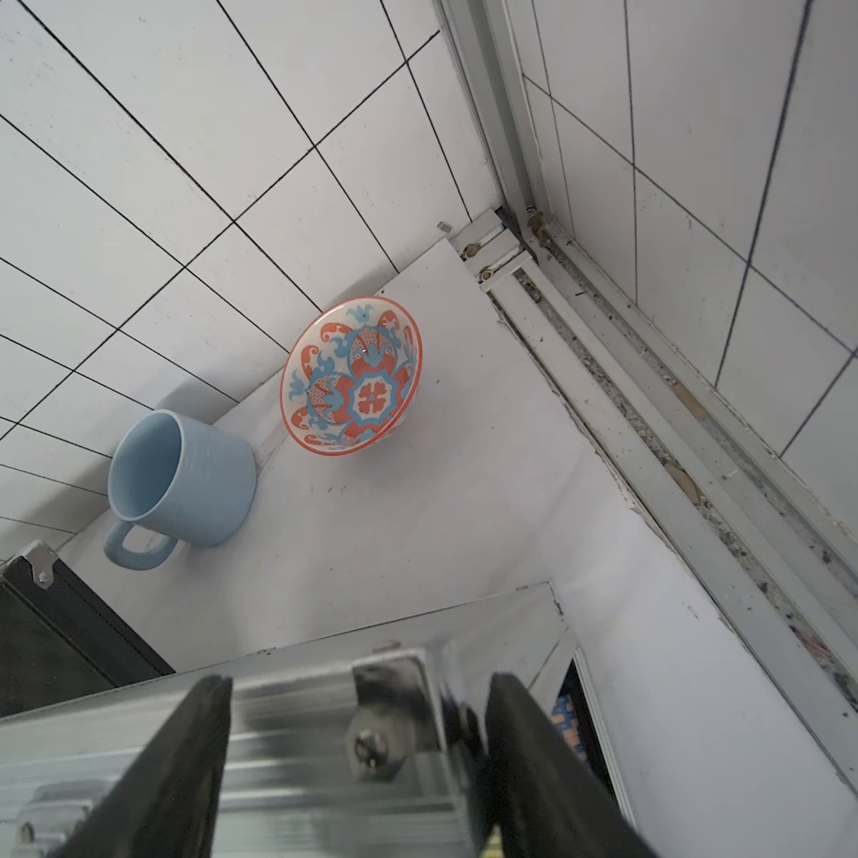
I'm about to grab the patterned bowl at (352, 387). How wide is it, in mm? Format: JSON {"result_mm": 103}
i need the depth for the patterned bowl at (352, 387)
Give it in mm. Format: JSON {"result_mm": 406}
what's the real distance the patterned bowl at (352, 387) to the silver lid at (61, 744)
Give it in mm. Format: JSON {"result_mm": 311}
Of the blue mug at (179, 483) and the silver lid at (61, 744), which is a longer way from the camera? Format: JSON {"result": "blue mug"}
